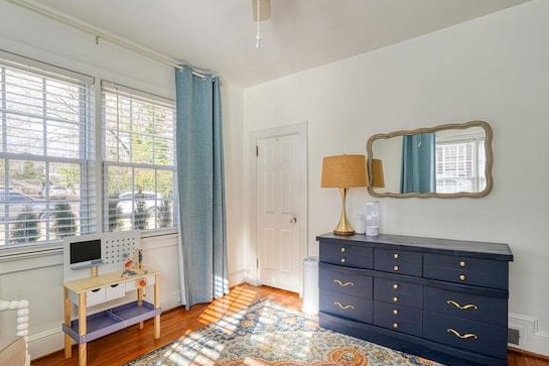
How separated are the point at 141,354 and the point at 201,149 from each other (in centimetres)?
204

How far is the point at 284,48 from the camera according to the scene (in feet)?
9.69

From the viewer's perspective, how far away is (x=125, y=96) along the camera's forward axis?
2.87 m

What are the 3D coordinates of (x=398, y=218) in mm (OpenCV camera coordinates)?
(1175, 338, 2745)

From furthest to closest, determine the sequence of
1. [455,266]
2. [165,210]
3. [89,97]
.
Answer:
[165,210], [89,97], [455,266]

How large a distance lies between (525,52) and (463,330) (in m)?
2.12

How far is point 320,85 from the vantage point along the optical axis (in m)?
3.35

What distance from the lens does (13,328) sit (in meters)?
2.15

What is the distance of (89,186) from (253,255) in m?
2.12

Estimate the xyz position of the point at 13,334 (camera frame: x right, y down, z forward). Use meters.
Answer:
(-1.93, 1.12, 2.16)

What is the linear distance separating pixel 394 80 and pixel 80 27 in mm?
2772

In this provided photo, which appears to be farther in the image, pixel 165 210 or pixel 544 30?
pixel 165 210

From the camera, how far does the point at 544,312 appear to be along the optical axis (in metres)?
2.11

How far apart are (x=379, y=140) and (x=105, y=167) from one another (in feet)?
8.52

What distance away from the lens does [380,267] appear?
2.35 meters

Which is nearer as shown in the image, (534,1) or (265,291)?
(534,1)

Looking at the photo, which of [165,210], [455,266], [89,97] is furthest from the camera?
[165,210]

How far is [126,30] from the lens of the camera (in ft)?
8.78

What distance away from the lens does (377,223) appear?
2763mm

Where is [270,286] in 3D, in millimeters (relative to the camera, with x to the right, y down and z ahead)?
(-53, 1364, 3786)

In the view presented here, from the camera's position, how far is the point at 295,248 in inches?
138

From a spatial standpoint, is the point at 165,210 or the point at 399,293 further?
the point at 165,210

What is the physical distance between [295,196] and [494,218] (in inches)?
76.9
